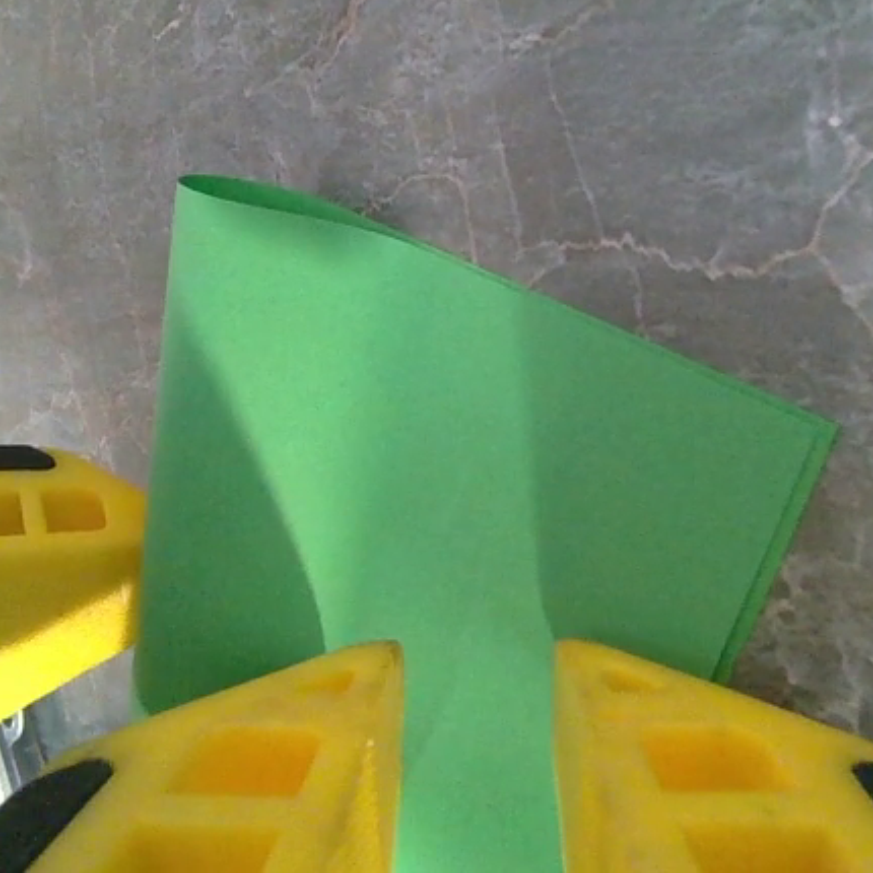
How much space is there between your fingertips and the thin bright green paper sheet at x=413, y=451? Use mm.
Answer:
I'd put it at 30 mm.
